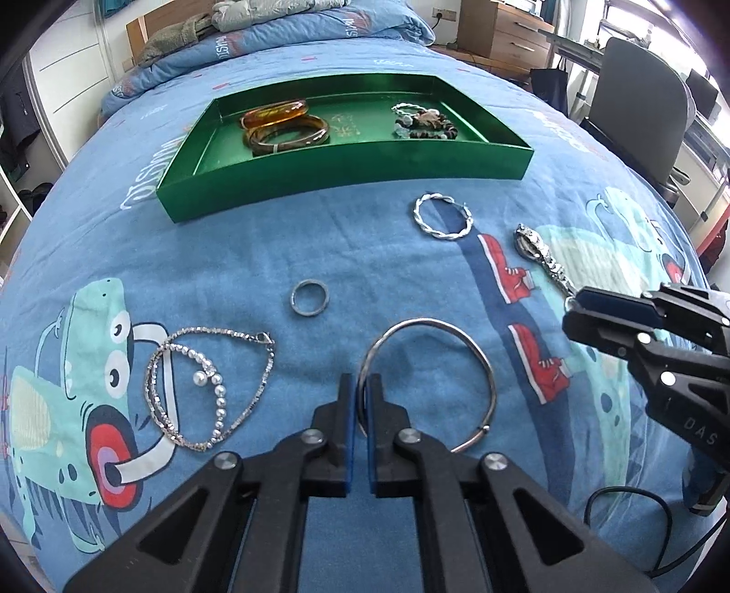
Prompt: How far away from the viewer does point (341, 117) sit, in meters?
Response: I'd say 0.250 m.

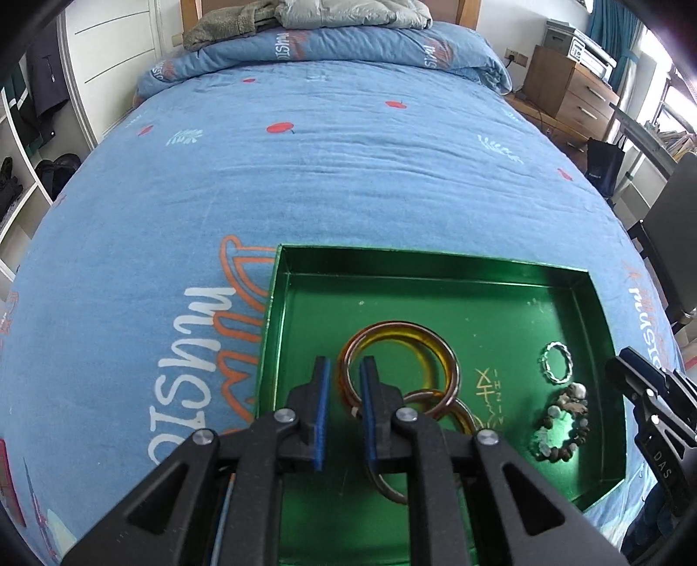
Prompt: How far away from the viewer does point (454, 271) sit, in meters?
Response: I'd say 0.200 m.

